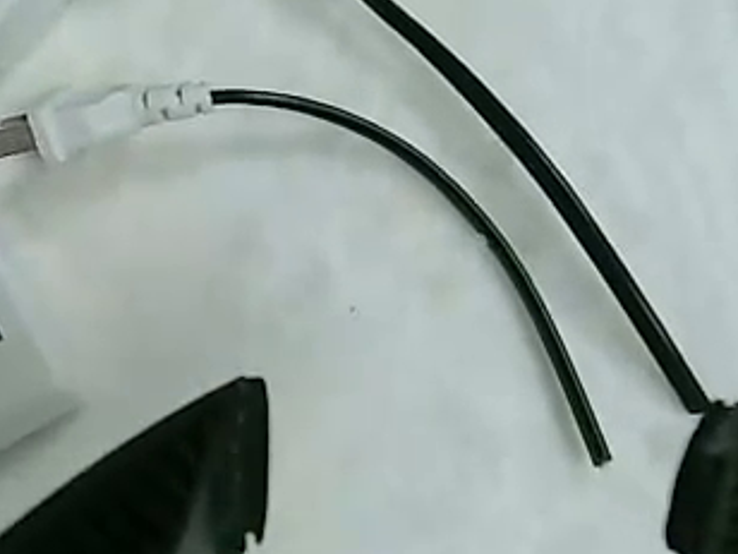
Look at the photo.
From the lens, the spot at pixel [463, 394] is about 238 millimetres away.
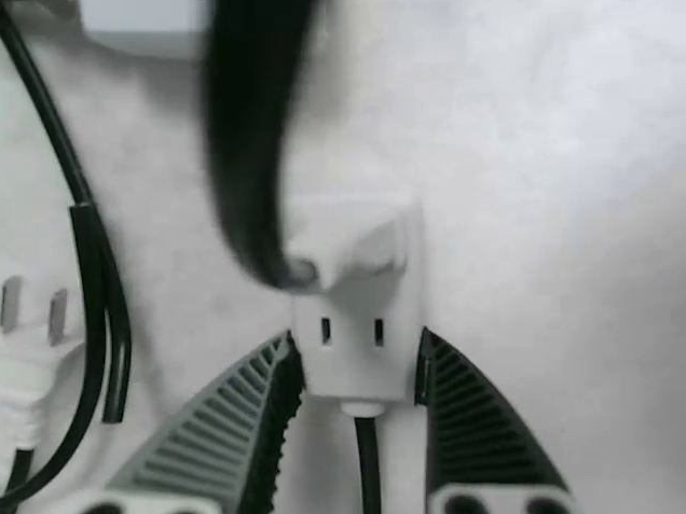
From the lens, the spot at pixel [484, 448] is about 83 millimetres away.
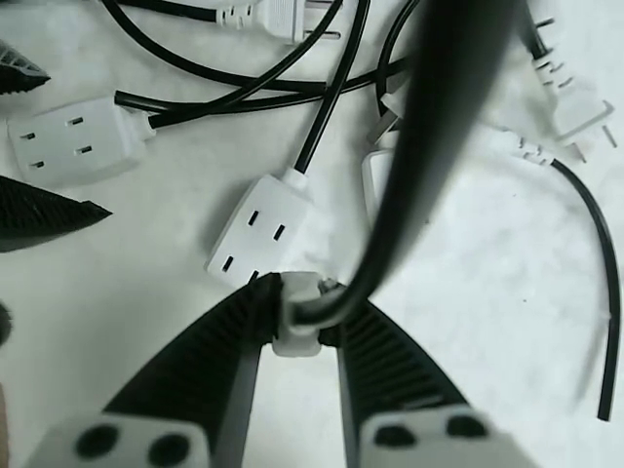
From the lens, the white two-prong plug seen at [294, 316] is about 120 millimetres away.
